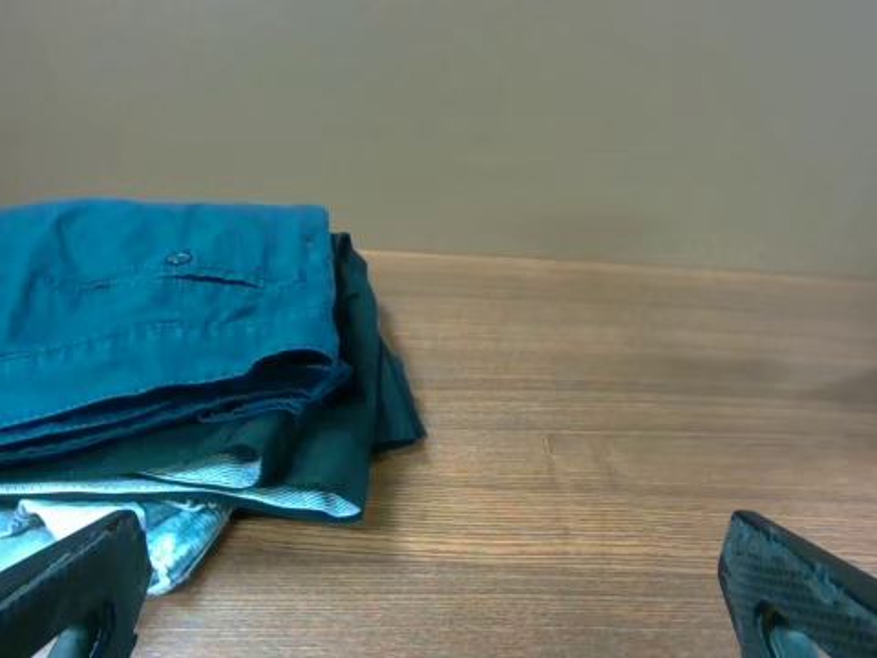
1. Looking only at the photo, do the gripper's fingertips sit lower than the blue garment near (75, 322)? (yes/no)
yes
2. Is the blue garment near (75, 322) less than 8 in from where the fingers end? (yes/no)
no
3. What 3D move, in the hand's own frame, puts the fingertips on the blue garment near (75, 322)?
7.2 in to the left, then 2.2 in down, then 7.8 in forward
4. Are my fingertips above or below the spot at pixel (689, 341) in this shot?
below
